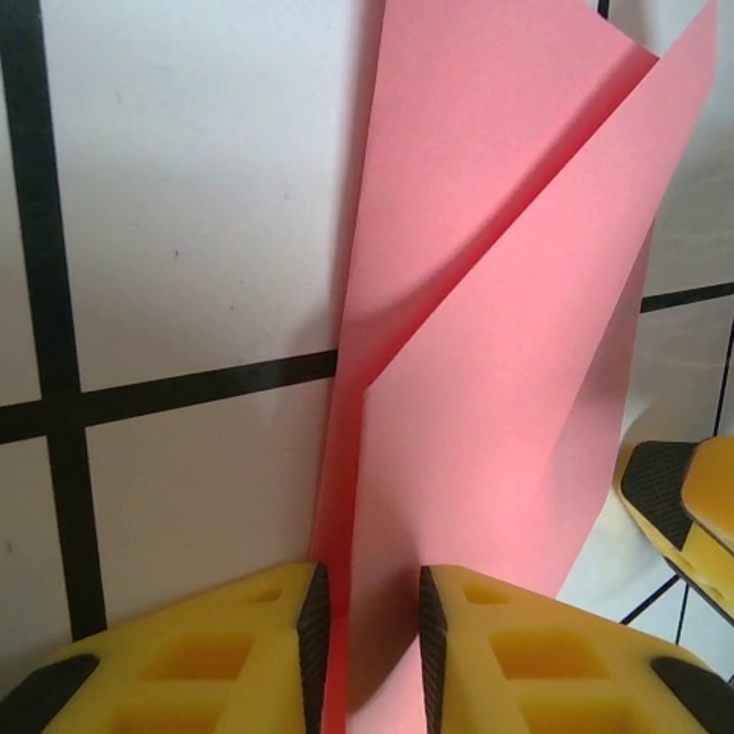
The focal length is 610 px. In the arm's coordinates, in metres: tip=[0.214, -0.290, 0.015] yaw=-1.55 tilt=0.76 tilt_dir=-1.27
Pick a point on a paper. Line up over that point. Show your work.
Paper: pixel (522, 306)
Going straight down, the gripper lands at: (374, 590)
Gap right in the picture ~ 0.036 m
Gap up in the picture ~ 0.040 m
Picture right, in the arm's axes = (cos(yaw), sin(yaw)) = (cos(-1.55), sin(-1.55)) = (0.021, -1.000)
Picture up, in the arm's axes = (-sin(yaw), cos(yaw)) = (1.000, 0.021)
Move = gap right * picture right + gap up * picture up = 0.036 * (0.021, -1.000) + 0.040 * (1.000, 0.021) = (0.041, -0.035) m
Goal = tip + move = (0.214, -0.290) + (0.041, -0.035) = (0.255, -0.325) m
Distance to move = sqrt(0.041**2 + (-0.035)**2) = 0.054 m
Lined up to begin with (within 0.02 m)? 0.054 >= 0.02, so no
